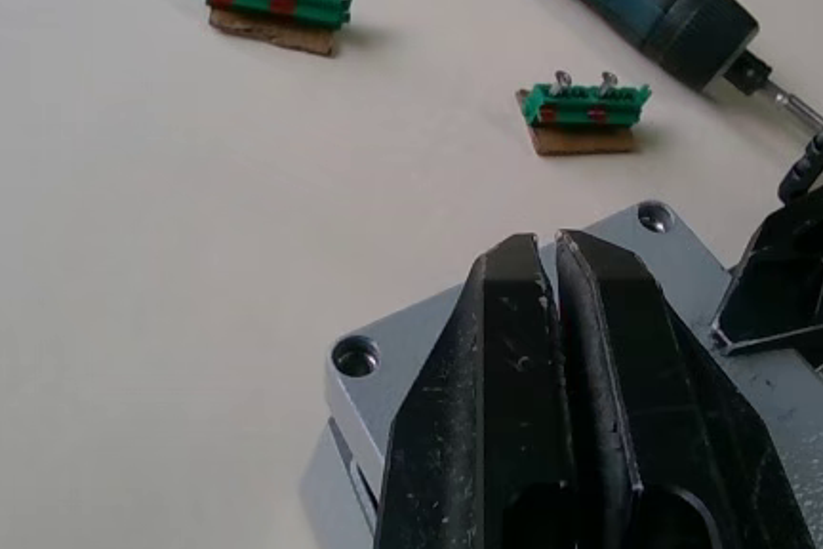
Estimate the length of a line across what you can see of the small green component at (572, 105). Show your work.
True size: about 4.4 cm
Endpoints: (522, 105), (642, 105)
Size in the image = 642 - 522 = 120 px
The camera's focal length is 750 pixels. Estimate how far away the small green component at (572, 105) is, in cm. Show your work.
Depth = focal length * true size / size in the image = 750 * 4.4 / 120 = 27.5 cm
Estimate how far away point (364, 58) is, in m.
0.258
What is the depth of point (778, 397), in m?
0.141
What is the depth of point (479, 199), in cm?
24.0
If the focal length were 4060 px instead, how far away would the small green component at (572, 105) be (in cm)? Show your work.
Depth = focal length * true size / size in the image = 4060 * 4.4 / 120 = 148.9 cm
